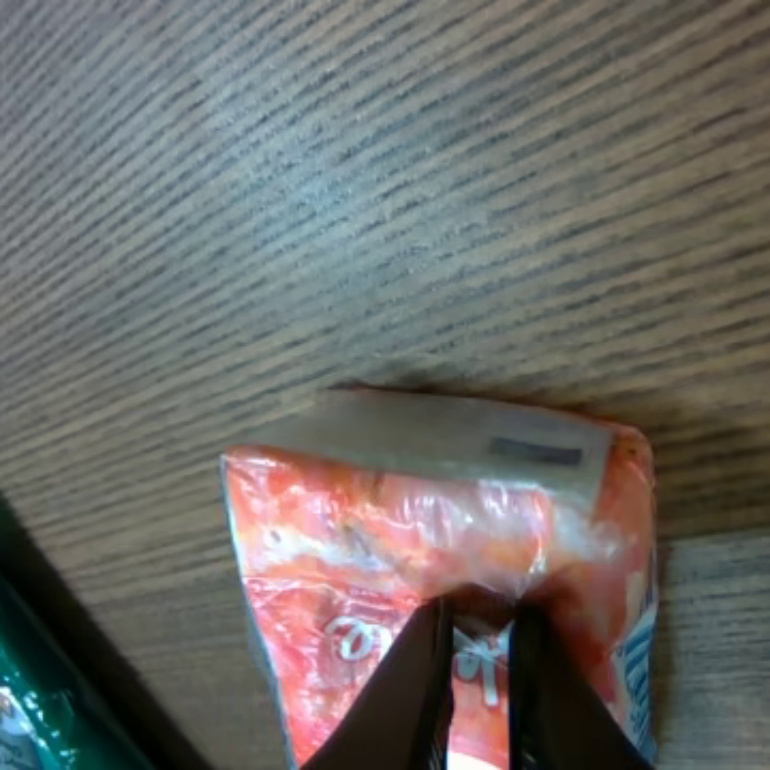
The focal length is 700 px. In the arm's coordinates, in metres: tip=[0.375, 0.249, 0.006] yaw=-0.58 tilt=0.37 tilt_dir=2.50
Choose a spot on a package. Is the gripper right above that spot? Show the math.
Package: at (413, 499)
Going straight down, the gripper lands at: (479, 637)
Gap right in the image ≈ -0.006 m
Gap up in the image ≈ 0.024 m
Image right, in the arm's axes = (cos(yaw), sin(yaw)) = (cos(-0.58), sin(-0.58)) = (0.836, -0.548)
Image up, in the arm's axes = (-sin(yaw), cos(yaw)) = (0.548, 0.836)
Move = gap right × image right + gap up × image up = -0.006 × (0.836, -0.548) + 0.024 × (0.548, 0.836) = (0.008, 0.023) m
Target = tip + move = (0.375, 0.249) + (0.008, 0.023) = (0.383, 0.272) m
Distance to move = √(0.008² + 0.023²) = 0.024 m
Lined up (within 0.02 m)? 0.024 ≥ 0.02, so no
